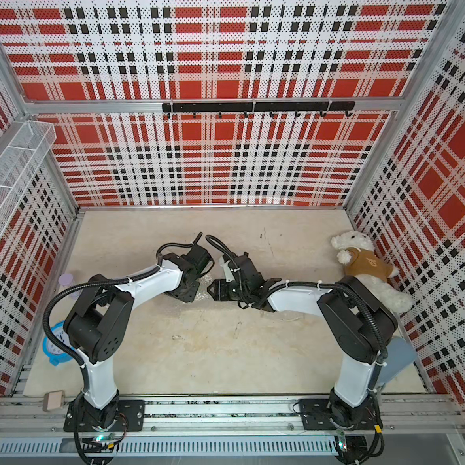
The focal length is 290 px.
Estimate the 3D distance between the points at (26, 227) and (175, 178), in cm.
56.5
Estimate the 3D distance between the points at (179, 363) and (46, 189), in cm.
77.8
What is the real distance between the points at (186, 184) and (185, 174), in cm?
5.4
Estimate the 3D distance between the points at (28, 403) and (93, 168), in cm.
79.5
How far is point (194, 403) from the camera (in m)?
0.779
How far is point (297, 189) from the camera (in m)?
1.227
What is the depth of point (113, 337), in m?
0.494
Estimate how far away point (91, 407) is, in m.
0.631
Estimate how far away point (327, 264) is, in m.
1.081
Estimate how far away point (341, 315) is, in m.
0.497
